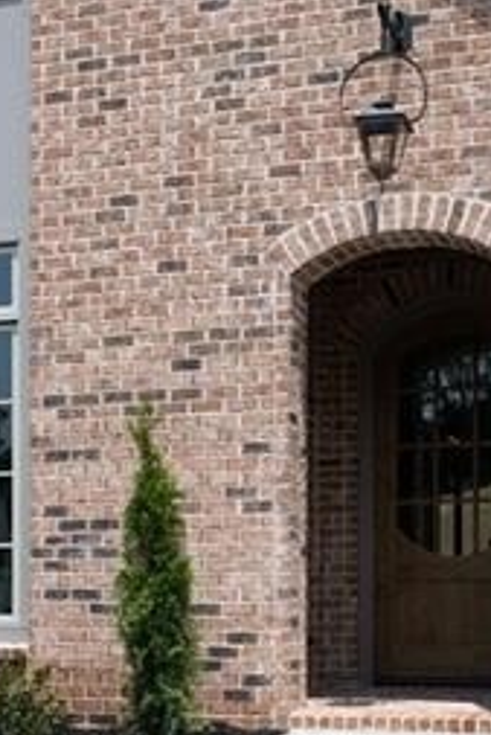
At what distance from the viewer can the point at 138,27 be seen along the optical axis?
10.3 m

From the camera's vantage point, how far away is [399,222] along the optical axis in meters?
9.61

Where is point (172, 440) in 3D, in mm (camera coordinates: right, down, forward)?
(-429, 429, 9905)

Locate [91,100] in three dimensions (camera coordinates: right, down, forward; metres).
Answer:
(-0.94, -1.62, 10.33)

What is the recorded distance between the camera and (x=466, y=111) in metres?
9.57

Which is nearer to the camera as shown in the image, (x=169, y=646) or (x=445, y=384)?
(x=169, y=646)

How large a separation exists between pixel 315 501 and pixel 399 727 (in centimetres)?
224

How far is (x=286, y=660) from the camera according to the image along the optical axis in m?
9.65

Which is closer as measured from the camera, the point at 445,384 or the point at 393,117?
the point at 393,117

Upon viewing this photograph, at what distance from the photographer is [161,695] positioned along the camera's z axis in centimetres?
932

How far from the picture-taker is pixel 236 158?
32.7 feet

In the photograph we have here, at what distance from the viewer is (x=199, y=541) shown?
9.77 metres

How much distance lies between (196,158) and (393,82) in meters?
1.23

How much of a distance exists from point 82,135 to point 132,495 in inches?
89.1

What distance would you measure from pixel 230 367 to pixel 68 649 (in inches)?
77.4

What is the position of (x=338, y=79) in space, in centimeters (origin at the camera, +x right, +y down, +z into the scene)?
(53, -164, 984)

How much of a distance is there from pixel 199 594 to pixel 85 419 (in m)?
1.27

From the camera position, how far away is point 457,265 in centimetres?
1116

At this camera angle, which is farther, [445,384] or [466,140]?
[445,384]

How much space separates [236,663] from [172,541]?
0.81 metres

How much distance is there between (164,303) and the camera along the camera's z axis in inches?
394
